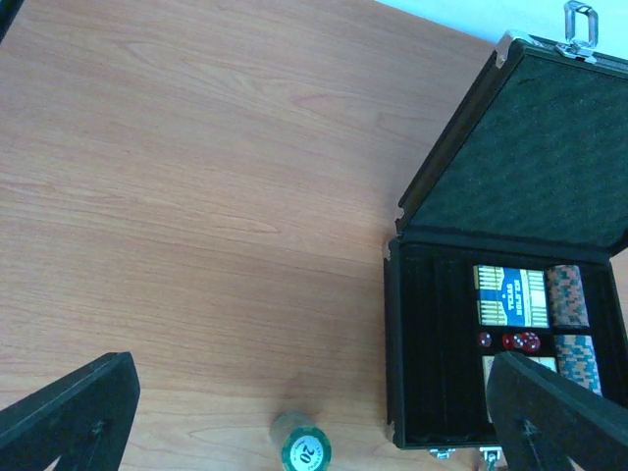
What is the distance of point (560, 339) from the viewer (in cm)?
42.0

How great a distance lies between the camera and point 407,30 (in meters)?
0.561

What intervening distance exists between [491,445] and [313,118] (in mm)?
401

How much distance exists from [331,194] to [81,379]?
0.386m

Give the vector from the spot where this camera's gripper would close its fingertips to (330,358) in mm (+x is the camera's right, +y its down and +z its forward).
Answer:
(19, 88, 293)

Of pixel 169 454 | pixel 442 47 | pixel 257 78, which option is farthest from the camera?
pixel 442 47

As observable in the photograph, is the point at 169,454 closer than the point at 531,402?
No

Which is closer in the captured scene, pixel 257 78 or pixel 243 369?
pixel 243 369

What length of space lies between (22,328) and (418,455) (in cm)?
38.9

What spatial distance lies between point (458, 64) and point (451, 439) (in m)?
0.501

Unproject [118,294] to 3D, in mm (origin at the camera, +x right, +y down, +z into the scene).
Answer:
(-181, 54, 360)

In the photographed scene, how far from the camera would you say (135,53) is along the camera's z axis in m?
0.444

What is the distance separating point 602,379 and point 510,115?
13.07 inches

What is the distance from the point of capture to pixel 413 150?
0.495 meters

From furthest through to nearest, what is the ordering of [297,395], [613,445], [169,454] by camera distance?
[297,395] → [169,454] → [613,445]

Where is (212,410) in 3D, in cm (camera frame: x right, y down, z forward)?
(-9.0, 15.8, 34.9)

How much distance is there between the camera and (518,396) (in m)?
0.081

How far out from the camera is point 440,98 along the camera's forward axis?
1.754ft

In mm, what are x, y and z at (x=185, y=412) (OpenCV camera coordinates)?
(-112, 157, 343)

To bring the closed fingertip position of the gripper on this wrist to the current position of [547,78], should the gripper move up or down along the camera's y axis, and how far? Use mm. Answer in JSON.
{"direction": "up", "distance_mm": 151}

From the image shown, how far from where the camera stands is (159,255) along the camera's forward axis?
381 mm

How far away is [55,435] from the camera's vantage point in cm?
6.6

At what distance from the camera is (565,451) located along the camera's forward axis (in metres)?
0.068

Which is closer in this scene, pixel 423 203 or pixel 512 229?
pixel 423 203

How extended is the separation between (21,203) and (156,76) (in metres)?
0.199

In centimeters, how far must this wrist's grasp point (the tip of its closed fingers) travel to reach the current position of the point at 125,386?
4.5

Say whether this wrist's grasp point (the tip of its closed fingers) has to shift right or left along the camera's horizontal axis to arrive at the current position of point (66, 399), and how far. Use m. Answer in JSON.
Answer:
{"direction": "left", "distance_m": 0.045}
